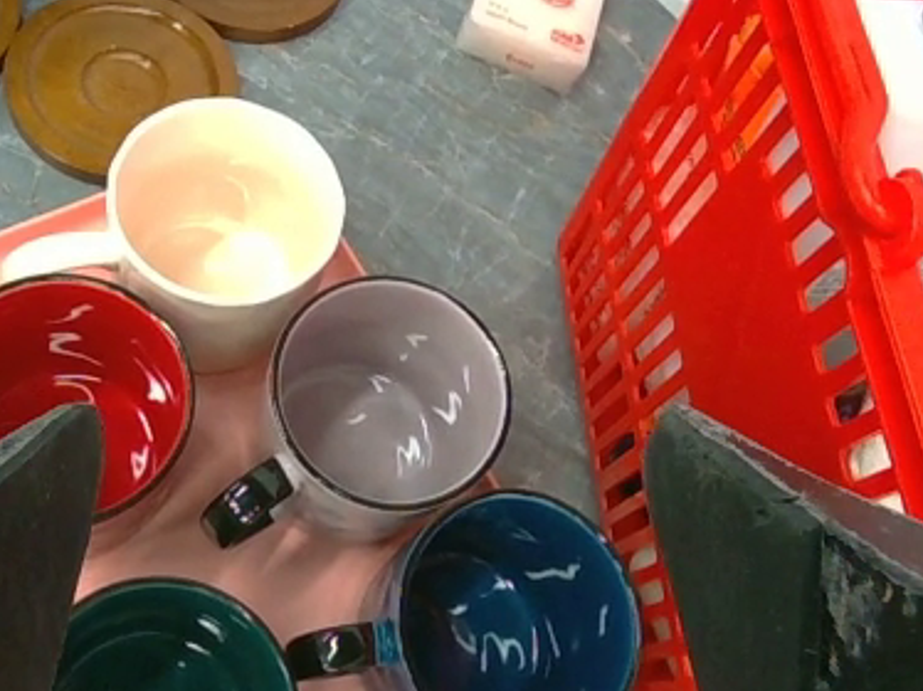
<question>Measuring distance in pixels from the image's bottom edge, which of the red mug or the navy cup is farther? Format: JSON</question>
<answer>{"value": "the red mug"}</answer>
<question>If the red mug started tipping sideways toward the navy cup, which side of the red mug, right or left as the camera sees it, would need a brace? Format: JSON</question>
<answer>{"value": "right"}</answer>
<question>Turning the photo 90 degrees so its left edge becomes the bottom, would the red mug be below or above the gripper? Format: JSON</question>
<answer>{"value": "below"}</answer>
